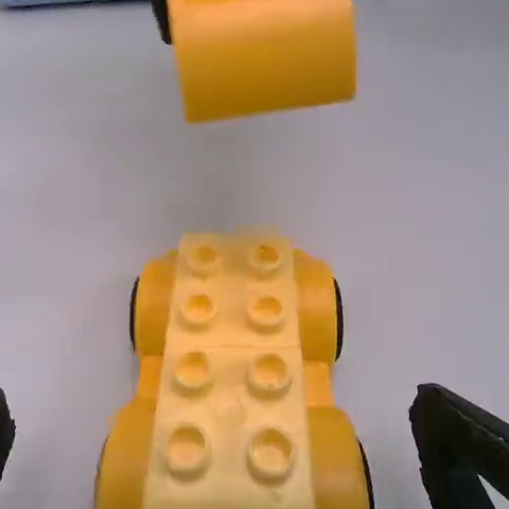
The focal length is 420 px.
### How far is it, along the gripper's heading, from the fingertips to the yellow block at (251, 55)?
1.7 cm.

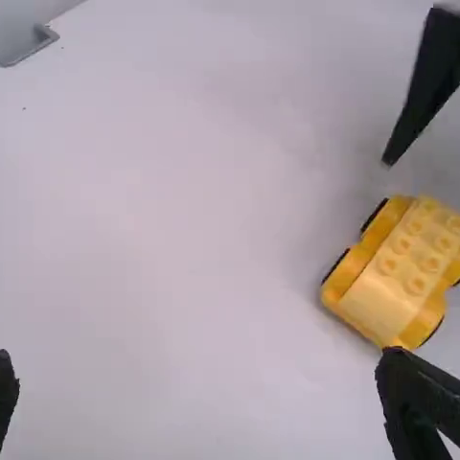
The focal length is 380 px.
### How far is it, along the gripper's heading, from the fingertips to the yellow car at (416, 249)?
10.5 cm.

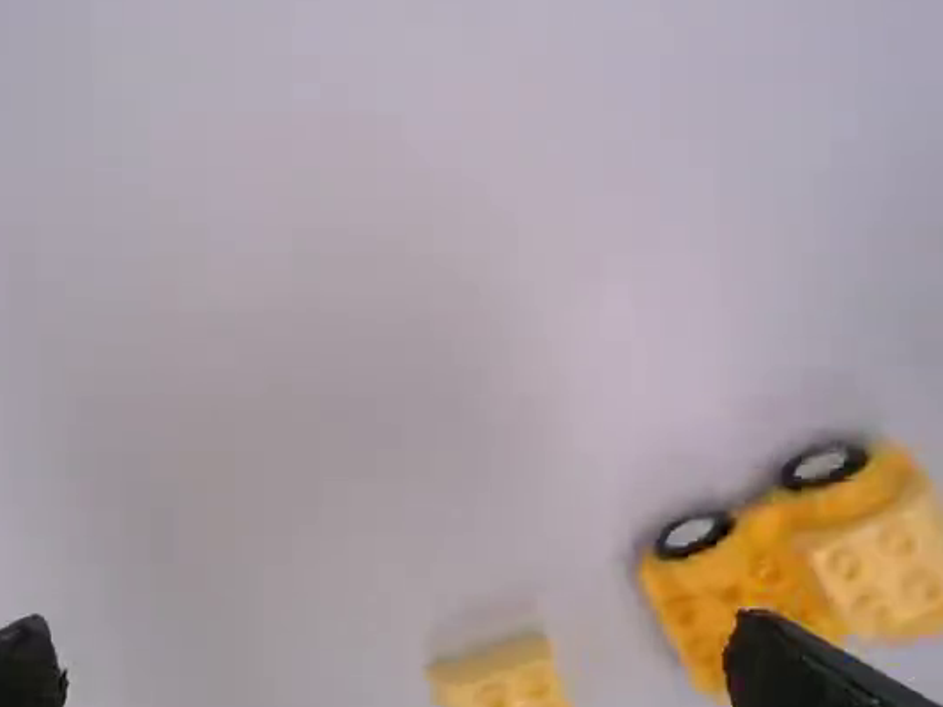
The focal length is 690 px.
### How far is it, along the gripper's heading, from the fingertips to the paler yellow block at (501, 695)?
10.2 cm.

